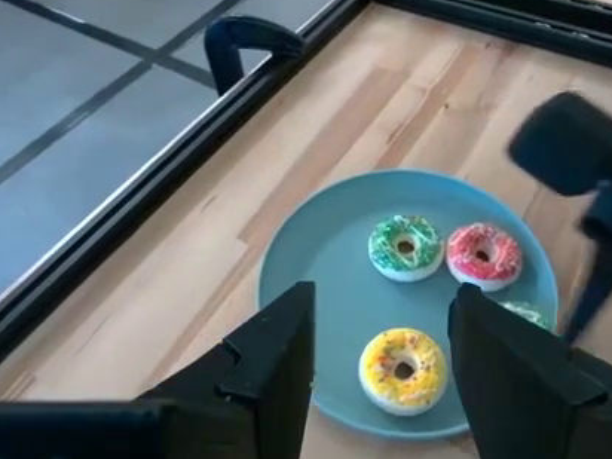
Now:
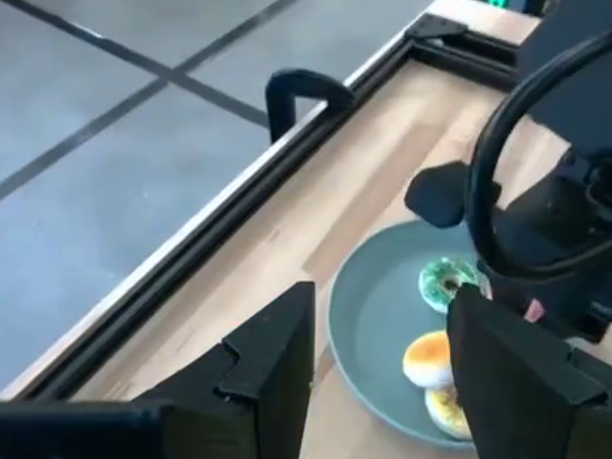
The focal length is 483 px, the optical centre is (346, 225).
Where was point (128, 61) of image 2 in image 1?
[111, 45]
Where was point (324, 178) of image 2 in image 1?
[269, 135]
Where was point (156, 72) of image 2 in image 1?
[140, 54]
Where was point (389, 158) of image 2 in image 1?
[344, 108]
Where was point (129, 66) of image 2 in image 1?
[113, 49]
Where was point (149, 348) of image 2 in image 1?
[58, 335]
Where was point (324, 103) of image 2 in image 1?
[270, 53]
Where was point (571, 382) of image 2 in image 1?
on the gripper
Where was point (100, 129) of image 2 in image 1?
[86, 116]
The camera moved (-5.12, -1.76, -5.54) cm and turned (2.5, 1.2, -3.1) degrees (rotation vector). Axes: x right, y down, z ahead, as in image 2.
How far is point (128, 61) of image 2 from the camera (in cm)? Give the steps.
Match in image 1: (111, 45)
Lens distortion: small
Without the rotation = (111, 45) rotated by (-2.5, -1.2, 3.1) degrees = (112, 54)
Parallax in x = 112 - 128 = -16 px
Pixels from centre = 112 - 346 = -234 px
Depth = (focal length × move right - pixels from centre × move ahead) / parallax = (483 × (-5.12) - (-234) × (-5.54)) / (-16) = (-2472.96 - 1296.36) / (-16) = -3769.32 / (-16) = 235.6 cm
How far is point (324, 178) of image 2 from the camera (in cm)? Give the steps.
Match in image 1: (269, 135)
Lens distortion: small
Without the rotation = (269, 135) rotated by (-2.5, -1.2, 3.1) degrees = (264, 152)
Parallax in x = 264 - 324 = -60 px
Pixels from centre = 264 - 346 = -82 px
Depth = (focal length × move right - pixels from centre × move ahead) / parallax = (483 × (-5.12) - (-82) × (-5.54)) / (-60) = (-2472.96 - 454.28) / (-60) = -2927.24 / (-60) = 48.8 cm
